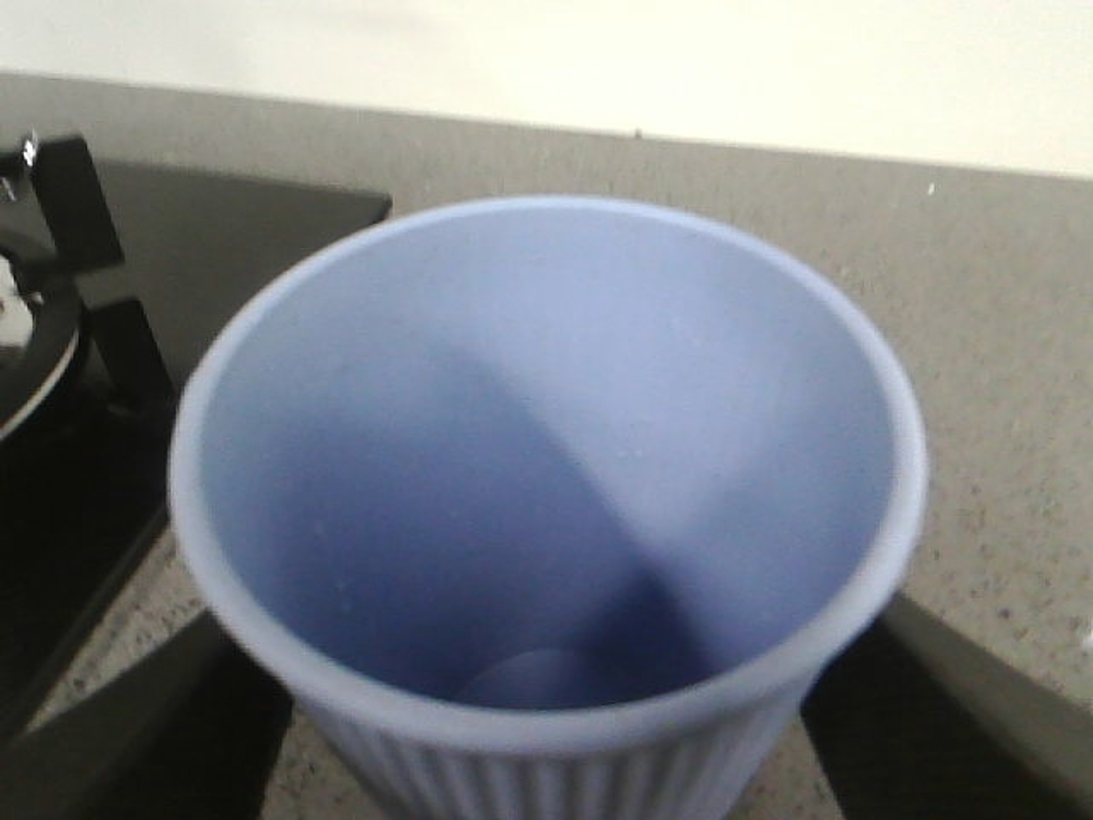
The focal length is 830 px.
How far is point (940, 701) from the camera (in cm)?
7.9
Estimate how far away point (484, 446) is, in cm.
13.2
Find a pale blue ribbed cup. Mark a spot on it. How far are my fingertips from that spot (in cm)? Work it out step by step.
Where the fingertips would meet: at (558, 619), depth ≈ 11.7 cm
Pale blue ribbed cup: at (549, 479), depth ≈ 13.9 cm
Ahead = object depth − fingertip depth = 13.9 − 11.7 = 2.2 cm
Right of the fingertips ≈ -0.1 cm
Down from the fingertips ≈ -1.7 cm
Total distance = √(ahead² + right² + down²) = √(2.2² + (-0.1)² + (-1.7)²) = 2.8 cm
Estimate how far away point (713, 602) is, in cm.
13.1
